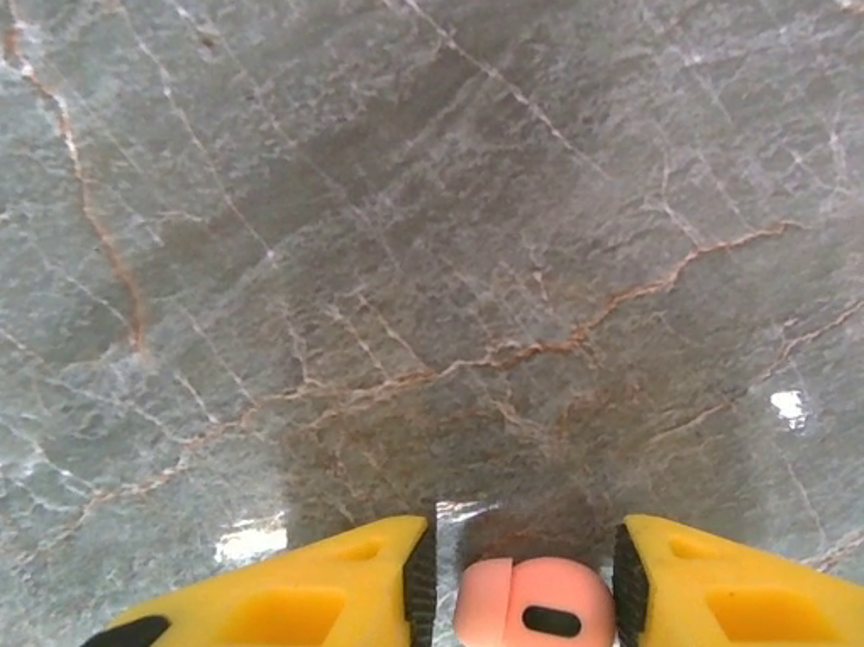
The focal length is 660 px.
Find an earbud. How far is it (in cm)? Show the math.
Pixel: (539, 613)
Edge pixels: (456, 632), (612, 632)
Size in pixels = 612 − 456 = 156 px
Physical size ≈ 2.1 cm
Depth = focal length × physical size ÷ size in pixels = 660 × 2.1 ÷ 156 = 8.9 cm
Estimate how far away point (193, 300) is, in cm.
8.1
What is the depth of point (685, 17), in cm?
7.4
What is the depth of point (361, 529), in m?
0.083
